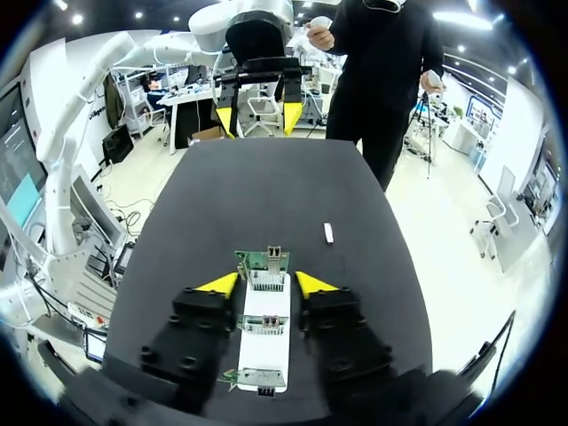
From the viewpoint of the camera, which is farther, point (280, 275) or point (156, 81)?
point (156, 81)

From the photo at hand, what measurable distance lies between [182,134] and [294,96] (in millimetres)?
2404

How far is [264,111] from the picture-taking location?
87.01 inches

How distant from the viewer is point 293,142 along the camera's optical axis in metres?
0.668

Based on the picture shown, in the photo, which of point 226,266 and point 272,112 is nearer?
point 226,266

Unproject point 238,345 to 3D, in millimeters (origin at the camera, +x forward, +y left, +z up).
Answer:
(247, 59, -231)

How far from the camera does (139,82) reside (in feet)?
7.516

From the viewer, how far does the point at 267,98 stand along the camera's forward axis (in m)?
2.069

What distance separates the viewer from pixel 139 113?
260.6 centimetres

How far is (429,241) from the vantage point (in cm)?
120.7

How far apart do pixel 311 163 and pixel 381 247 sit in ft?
1.086

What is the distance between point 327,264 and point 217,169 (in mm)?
427

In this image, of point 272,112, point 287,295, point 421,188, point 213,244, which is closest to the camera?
point 287,295

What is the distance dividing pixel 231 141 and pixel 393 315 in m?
0.745

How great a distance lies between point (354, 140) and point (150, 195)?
1.879 meters

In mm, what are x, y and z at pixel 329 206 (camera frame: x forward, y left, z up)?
(452, -139, 3)

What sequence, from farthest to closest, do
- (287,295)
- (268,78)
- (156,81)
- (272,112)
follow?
(156,81)
(272,112)
(287,295)
(268,78)

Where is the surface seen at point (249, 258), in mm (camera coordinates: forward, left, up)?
(220, 29, -62)

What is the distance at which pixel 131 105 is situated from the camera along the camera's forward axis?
2.219 m

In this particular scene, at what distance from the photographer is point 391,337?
227 mm

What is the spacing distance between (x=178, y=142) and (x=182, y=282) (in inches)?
93.63

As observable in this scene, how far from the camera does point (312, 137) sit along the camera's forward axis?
226.6cm
